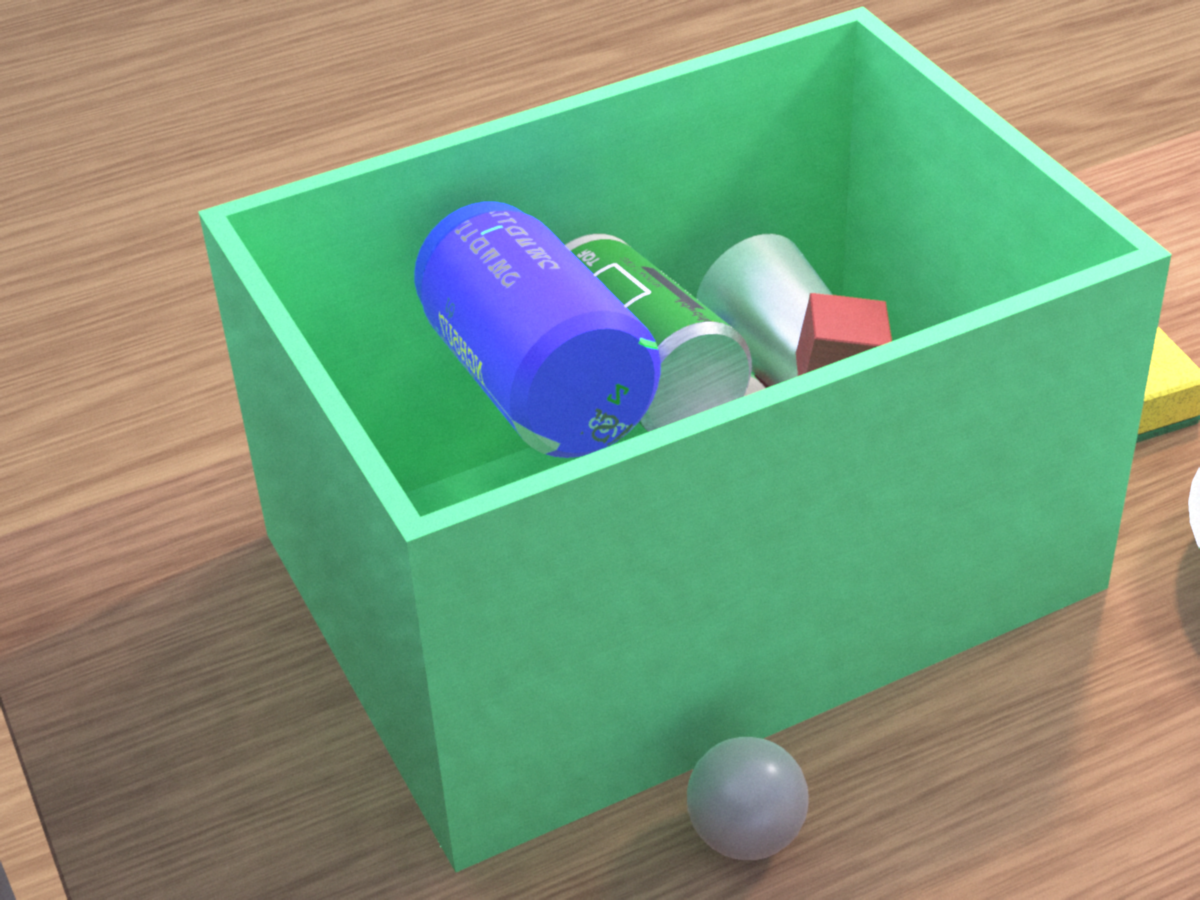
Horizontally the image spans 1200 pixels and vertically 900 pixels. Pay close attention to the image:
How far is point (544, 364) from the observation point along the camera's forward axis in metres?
0.898

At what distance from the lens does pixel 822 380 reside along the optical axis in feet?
2.800

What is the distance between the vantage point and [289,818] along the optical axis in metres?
0.965

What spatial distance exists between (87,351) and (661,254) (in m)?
1.513

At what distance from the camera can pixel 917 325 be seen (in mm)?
1128

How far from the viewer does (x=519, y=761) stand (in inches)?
35.81

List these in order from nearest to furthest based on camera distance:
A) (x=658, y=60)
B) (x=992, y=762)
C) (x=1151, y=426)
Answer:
(x=992, y=762) < (x=1151, y=426) < (x=658, y=60)

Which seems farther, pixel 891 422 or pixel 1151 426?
pixel 1151 426

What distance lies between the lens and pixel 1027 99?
9.202 ft

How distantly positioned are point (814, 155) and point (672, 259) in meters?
0.099

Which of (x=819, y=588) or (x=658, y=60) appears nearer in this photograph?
(x=819, y=588)

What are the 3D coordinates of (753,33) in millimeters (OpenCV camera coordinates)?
(229, -621, 2967)

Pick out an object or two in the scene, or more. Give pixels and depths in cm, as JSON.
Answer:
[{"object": "ball", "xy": [747, 798], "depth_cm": 90.0}]

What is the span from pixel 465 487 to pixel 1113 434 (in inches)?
14.35

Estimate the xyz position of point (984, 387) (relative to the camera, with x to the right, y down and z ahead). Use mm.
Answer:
(175, -28, 904)

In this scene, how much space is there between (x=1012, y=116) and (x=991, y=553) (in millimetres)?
1900

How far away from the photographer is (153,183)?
273.5cm

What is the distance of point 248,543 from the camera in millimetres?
1108
